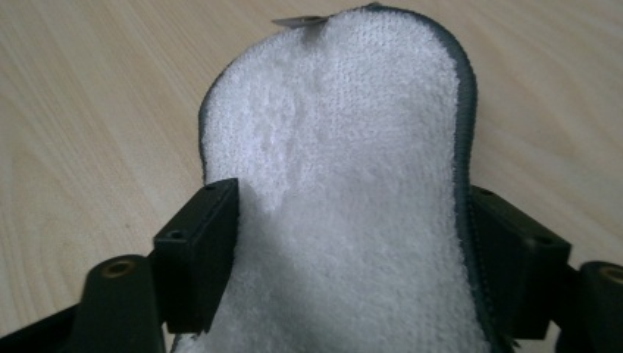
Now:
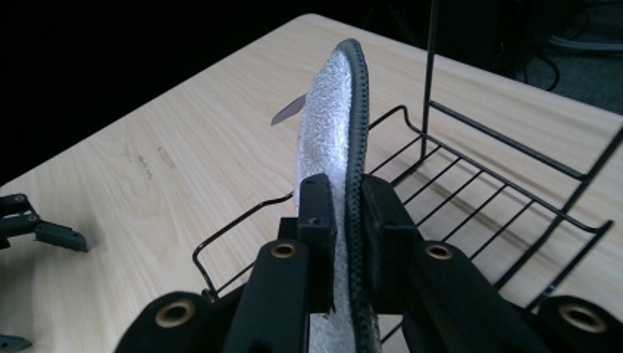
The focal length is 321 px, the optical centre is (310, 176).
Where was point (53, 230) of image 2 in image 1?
out of view
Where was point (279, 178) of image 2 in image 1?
out of view
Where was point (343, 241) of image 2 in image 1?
on the gripper
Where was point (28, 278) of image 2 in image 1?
out of view
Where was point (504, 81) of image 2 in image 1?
out of view
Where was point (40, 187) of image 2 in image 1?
out of view
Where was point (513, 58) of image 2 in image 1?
out of view
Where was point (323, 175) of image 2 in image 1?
moved
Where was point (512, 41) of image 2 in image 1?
out of view
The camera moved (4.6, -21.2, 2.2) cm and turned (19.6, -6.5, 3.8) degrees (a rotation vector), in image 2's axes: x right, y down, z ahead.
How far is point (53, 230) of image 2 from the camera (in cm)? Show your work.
Same point in image 1: out of view, so can't triangulate
Depth: about 27.7 cm
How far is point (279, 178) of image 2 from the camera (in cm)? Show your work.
Same point in image 1: out of view, so can't triangulate
Depth: about 30.2 cm
